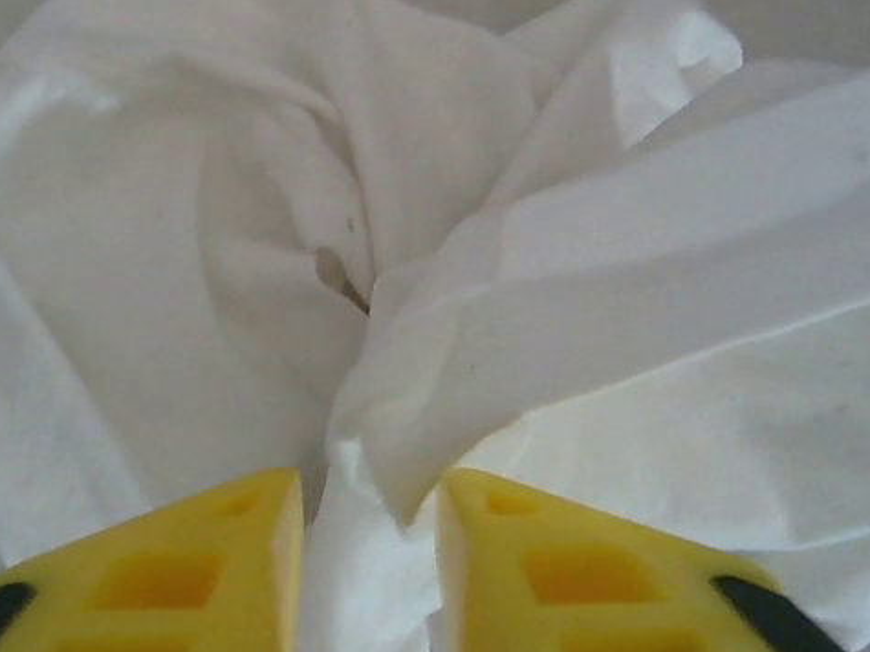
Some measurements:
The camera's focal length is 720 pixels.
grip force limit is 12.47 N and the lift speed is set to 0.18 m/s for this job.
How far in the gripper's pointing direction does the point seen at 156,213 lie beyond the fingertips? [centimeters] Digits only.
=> 11.1
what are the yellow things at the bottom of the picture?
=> the gripper's fingers
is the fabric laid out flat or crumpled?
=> it's crumpled, with lots of folds and creases.
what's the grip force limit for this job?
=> the grip force limit is 12.47 N.
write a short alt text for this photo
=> a yellow two-fingered gripper reaches toward a crumpled piece of white fabric.
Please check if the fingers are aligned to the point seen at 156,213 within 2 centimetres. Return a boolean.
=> false
